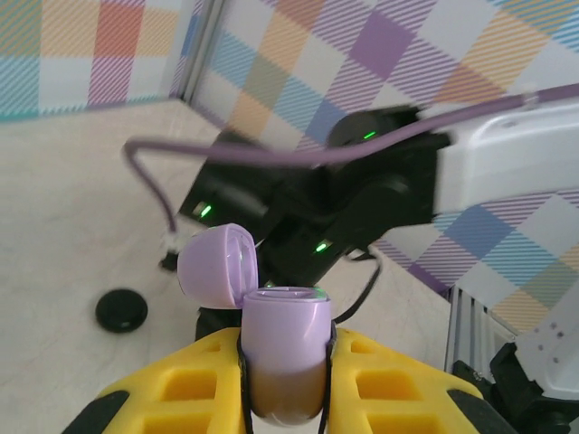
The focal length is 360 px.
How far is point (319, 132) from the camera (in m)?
0.748
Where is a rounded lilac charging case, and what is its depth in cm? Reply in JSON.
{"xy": [286, 321], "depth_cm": 7.1}
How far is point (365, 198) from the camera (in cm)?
20.8
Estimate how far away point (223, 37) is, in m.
0.765
